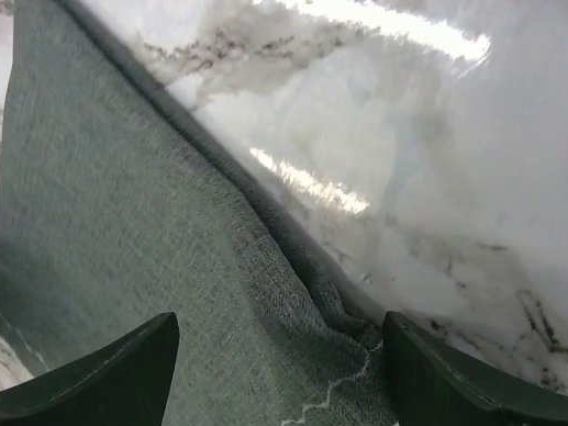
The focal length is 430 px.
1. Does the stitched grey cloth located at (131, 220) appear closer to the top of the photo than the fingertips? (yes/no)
Yes
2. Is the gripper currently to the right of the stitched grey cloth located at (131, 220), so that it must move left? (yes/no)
Yes
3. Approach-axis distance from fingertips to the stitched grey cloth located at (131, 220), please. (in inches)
2.8
